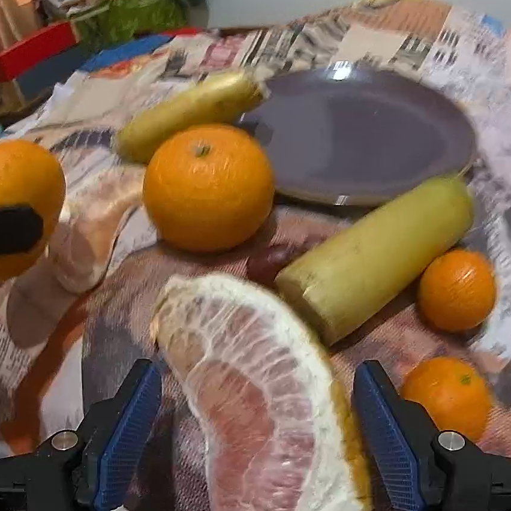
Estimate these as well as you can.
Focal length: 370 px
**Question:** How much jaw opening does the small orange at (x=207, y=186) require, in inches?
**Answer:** 2.4 inches.

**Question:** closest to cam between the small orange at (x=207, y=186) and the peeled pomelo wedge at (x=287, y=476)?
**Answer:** The peeled pomelo wedge.

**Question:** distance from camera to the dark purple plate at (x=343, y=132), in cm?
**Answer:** 25.5 centimetres.

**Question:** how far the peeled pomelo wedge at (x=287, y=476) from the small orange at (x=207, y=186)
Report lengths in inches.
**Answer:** 4.7 inches.

